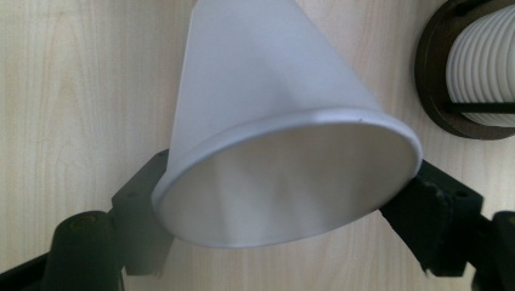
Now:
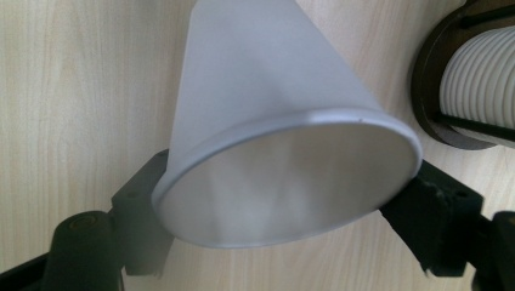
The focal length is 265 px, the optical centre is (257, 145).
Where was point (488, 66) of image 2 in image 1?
[494, 43]
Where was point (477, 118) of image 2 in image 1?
[493, 98]
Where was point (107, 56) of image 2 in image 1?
[104, 72]
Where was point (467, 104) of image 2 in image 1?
[478, 87]
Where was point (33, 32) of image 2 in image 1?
[32, 55]
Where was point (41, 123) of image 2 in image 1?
[39, 145]
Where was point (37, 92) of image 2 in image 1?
[35, 114]
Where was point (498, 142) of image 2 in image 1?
out of view
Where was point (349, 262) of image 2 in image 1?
[375, 278]
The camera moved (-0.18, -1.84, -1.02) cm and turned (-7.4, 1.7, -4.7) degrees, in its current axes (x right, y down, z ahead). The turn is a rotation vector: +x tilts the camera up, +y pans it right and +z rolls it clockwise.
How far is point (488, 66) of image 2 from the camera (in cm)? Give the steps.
Same point in image 1: (494, 43)
Lens distortion: small
With the camera's turn undone = (494, 43) rotated by (7.4, -1.7, 4.7) degrees = (502, 26)
Disparity in y = 26 - 66 = -40 px
Pixels from centre = 26 - 145 = -119 px
Depth = (focal length * move down - pixels from centre * move ahead) / disparity = (265 * (-1.84) - (-119) * (-1.02)) / (-40) = (-487.6 - 121.38) / (-40) = -608.98 / (-40) = 15.2 cm
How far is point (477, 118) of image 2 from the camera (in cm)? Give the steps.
Same point in image 1: (493, 98)
Lens distortion: small
With the camera's turn undone = (493, 98) rotated by (7.4, -1.7, 4.7) degrees = (490, 83)
Disparity in y = 83 - 118 = -35 px
Pixels from centre = 83 - 145 = -62 px
Depth = (focal length * move down - pixels from centre * move ahead) / disparity = (265 * (-1.84) - (-62) * (-1.02)) / (-35) = (-487.6 - 63.24) / (-35) = -550.84 / (-35) = 15.7 cm
